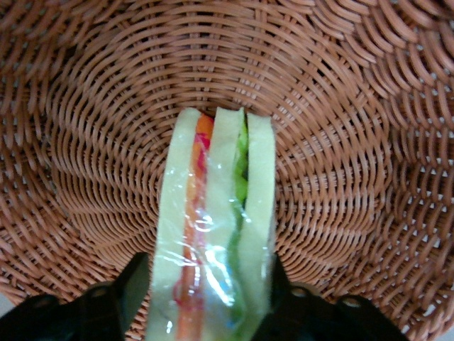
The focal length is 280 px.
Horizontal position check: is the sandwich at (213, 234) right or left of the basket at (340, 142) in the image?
left

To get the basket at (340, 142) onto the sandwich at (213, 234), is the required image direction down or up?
down

